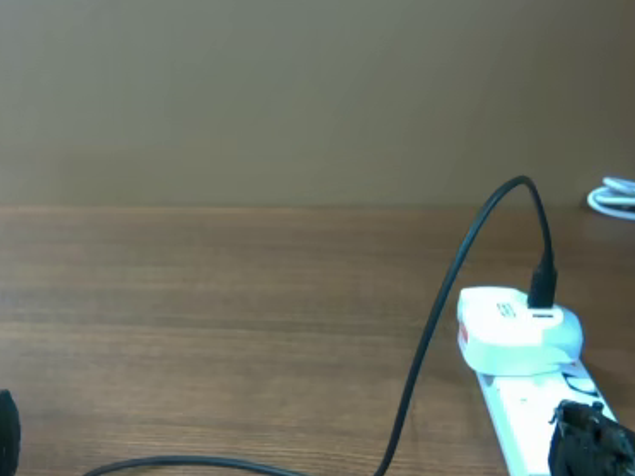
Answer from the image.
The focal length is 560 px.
- The white adapter at (521, 340) within 600 millimetres of the fingers' ends?
(A) Yes
(B) No
- (A)
